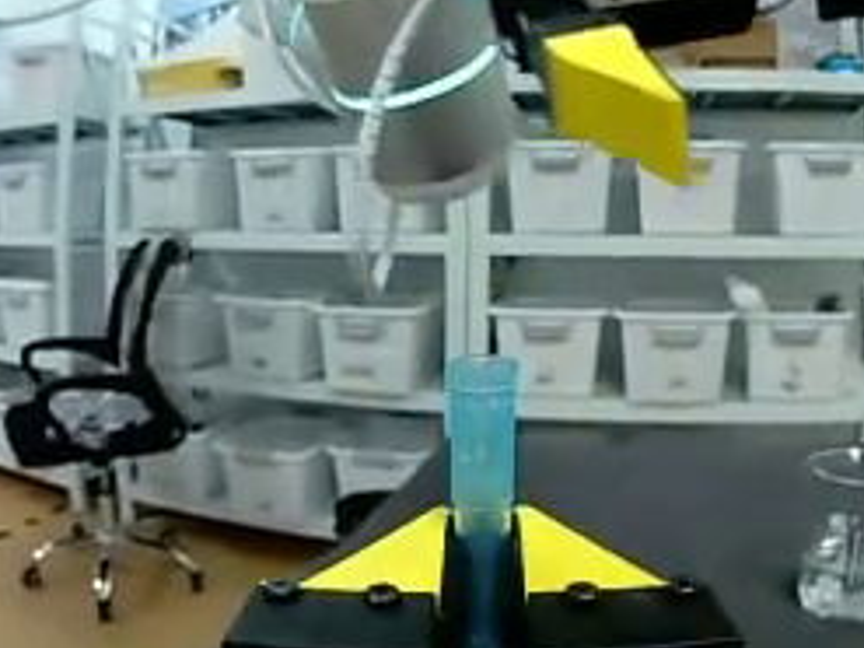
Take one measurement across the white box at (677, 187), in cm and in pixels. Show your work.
Actual size ≈ 25.6 cm
Endpoints: (638, 187), (739, 187)
Apparent size = 739 - 638 = 101 px
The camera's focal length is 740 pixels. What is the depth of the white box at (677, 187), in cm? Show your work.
Depth = focal length * actual size / apparent size = 740 * 25.6 / 101 = 187.6 cm
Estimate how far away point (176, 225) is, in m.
2.06
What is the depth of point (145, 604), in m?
1.61
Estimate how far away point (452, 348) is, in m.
1.91
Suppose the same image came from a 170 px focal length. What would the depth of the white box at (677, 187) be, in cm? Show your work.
Depth = focal length * actual size / apparent size = 170 * 25.6 / 101 = 43.1 cm
